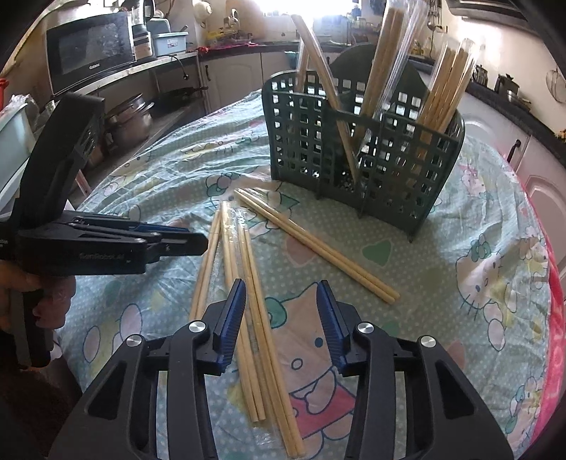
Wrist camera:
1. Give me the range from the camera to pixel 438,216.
About 7.9 in from the camera.
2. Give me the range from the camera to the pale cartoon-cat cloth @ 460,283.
About 5.7 in from the camera.
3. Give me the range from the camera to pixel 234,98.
About 51.6 in from the camera.
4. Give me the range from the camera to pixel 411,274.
About 6.2 in from the camera.
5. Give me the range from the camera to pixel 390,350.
About 2.4 in from the camera.
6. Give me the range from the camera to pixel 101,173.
About 24.0 in from the camera.
